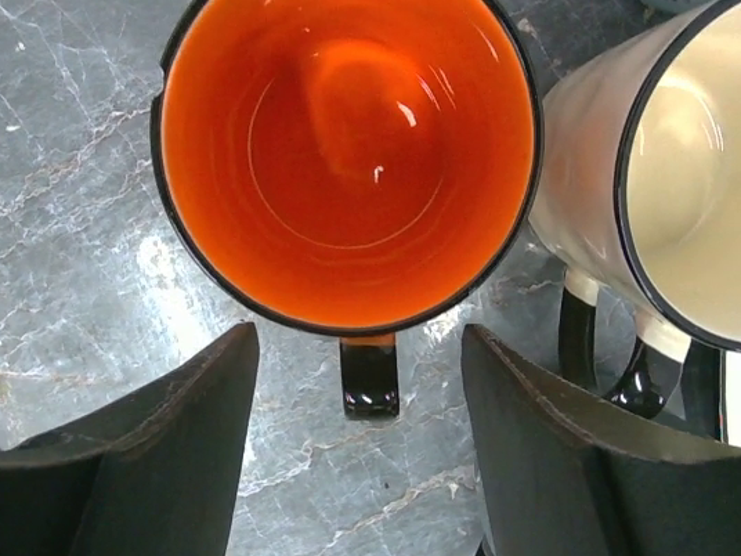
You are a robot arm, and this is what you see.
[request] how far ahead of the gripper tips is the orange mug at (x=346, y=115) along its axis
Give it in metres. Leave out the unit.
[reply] 0.083
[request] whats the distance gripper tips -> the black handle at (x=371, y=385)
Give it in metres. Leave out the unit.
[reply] 0.014
